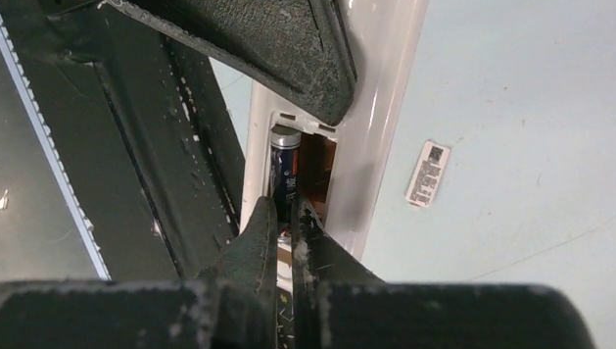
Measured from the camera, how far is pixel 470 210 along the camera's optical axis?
39.0cm

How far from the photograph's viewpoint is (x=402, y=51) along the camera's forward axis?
0.11 m

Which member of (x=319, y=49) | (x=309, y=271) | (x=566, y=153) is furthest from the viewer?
(x=566, y=153)

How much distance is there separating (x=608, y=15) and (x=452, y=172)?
189mm

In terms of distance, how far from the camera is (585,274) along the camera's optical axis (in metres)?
0.41

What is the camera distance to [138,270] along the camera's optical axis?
375mm

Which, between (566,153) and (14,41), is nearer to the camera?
(14,41)

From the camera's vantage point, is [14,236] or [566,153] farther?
[566,153]

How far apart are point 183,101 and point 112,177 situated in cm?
9.1

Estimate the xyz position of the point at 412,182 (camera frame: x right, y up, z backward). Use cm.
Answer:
(9.2, -0.7, -37.7)

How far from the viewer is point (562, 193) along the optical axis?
1.290ft

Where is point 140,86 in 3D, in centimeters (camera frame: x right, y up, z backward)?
(-14.3, 7.5, -34.8)

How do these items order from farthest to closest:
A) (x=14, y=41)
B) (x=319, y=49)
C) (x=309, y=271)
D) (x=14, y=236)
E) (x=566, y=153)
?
(x=566, y=153) → (x=14, y=236) → (x=14, y=41) → (x=319, y=49) → (x=309, y=271)

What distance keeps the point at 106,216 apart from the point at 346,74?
0.32 m

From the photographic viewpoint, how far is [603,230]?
0.40 m

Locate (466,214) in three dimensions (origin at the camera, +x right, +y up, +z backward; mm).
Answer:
(143, -35, -390)

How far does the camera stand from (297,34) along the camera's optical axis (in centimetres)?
11.0

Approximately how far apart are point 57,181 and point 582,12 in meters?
0.48

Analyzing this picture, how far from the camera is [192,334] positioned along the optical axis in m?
0.03

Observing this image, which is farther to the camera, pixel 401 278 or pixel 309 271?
pixel 401 278

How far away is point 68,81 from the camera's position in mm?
341

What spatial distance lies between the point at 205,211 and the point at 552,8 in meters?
0.35

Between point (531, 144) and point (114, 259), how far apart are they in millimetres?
386
